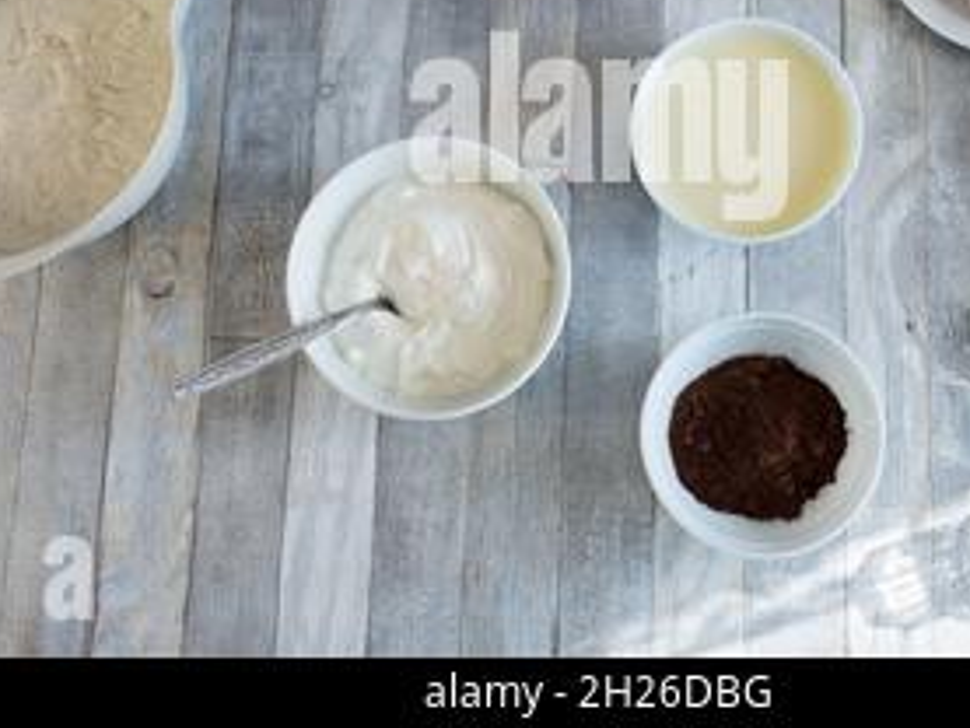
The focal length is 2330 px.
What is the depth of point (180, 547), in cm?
115.1
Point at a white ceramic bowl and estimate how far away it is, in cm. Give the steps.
Position in the image: (355, 197)
Edges: (369, 407), (460, 141)
Span in pixels = sqrt((460 - 369)**2 + (407 - 141)**2) = 281 px
Actual span ~ 13.7 cm
Distance from the camera = focal length * actual span / span in pixels = 2330 * 13.7 / 281 = 113.6 cm
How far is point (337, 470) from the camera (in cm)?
115.9
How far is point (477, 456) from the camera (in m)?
1.160
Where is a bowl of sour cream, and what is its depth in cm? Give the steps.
Position in the image: (432, 278)
Edges: (428, 138), (432, 418)
Span in pixels = sqrt((432 - 428)**2 + (418 - 138)**2) = 280 px
Actual span ~ 13.6 cm
Distance from the camera = focal length * actual span / span in pixels = 2330 * 13.6 / 280 = 113.2 cm
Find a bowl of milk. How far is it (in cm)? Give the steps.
Position in the image: (747, 131)
Edges: (632, 131), (859, 134)
Span in pixels = sqrt((859 - 632)**2 + (134 - 131)**2) = 227 px
Actual span ~ 11.4 cm
Distance from the camera = focal length * actual span / span in pixels = 2330 * 11.4 / 227 = 117.0 cm
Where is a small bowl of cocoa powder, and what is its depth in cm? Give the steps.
Position in the image: (761, 435)
Edges: (702, 330), (824, 544)
Span in pixels = sqrt((824 - 702)**2 + (544 - 330)**2) = 246 px
Actual span ~ 11.8 cm
Distance from the camera = focal length * actual span / span in pixels = 2330 * 11.8 / 246 = 111.8 cm
